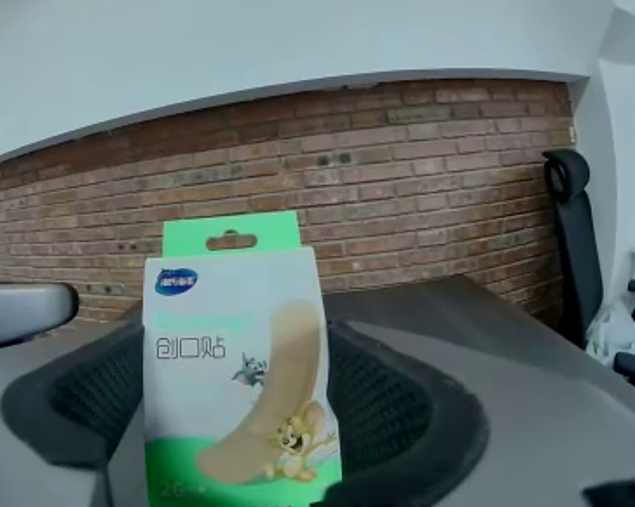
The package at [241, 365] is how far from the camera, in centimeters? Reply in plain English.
The camera is separated from the package at [241, 365] by 8.9 cm.

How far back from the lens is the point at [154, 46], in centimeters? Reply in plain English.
The estimated depth of the point at [154, 46] from the camera is 53.0 cm.

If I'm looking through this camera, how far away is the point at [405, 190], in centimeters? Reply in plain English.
The camera sees the point at [405, 190] at a depth of 86.4 cm.

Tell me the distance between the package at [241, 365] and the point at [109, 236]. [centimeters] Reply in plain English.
The estimated distance from the point at [109, 236] to the package at [241, 365] is 104.7 cm.

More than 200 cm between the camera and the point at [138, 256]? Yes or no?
no

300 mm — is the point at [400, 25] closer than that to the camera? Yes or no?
no

